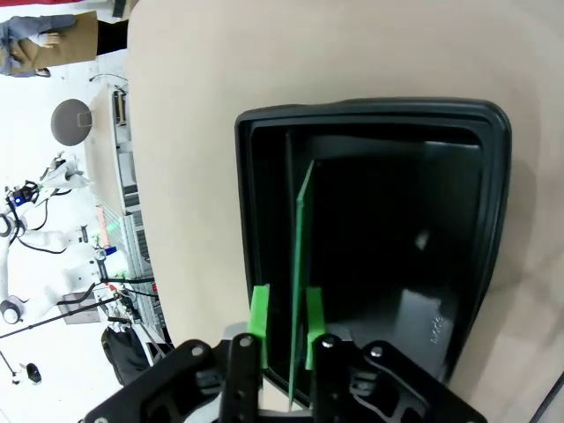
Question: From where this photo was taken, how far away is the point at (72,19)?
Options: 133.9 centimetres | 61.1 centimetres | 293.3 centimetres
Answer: 133.9 centimetres

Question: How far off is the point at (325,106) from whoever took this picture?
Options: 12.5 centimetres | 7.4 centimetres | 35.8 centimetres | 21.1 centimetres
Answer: 12.5 centimetres

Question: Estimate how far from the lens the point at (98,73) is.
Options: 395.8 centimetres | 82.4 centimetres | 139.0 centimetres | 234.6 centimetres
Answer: 234.6 centimetres

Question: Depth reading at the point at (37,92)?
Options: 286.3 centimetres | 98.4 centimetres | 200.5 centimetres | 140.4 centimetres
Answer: 200.5 centimetres

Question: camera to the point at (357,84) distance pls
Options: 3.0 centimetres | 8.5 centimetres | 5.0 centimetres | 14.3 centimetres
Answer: 14.3 centimetres

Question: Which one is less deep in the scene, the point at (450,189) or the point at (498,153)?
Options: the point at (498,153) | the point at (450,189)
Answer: the point at (498,153)

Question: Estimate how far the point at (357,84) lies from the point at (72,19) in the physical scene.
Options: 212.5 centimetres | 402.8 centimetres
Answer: 212.5 centimetres

